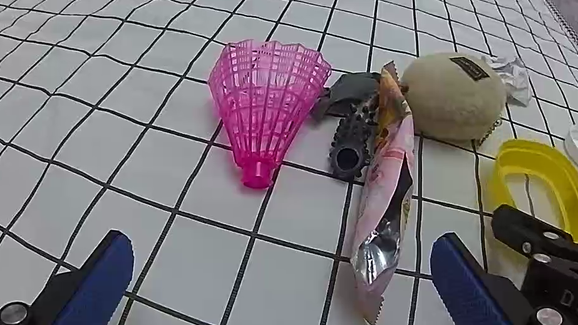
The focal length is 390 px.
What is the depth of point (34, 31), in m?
0.269
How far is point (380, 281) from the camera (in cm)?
13.4
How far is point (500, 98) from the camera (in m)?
0.209
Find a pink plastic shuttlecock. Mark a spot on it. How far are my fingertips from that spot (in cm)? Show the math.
Where the fingertips would meet: pixel (282, 229), depth ≈ 13.1 cm
Pink plastic shuttlecock: pixel (267, 86), depth ≈ 18.9 cm
Ahead = object depth - fingertip depth = 18.9 - 13.1 = 5.8 cm
Right of the fingertips ≈ -0.8 cm
Down from the fingertips ≈ -5.6 cm
Straight-line distance = √(ahead² + right² + down²) = √(5.8² + (-0.8)² + (-5.6)²) = 8.1 cm
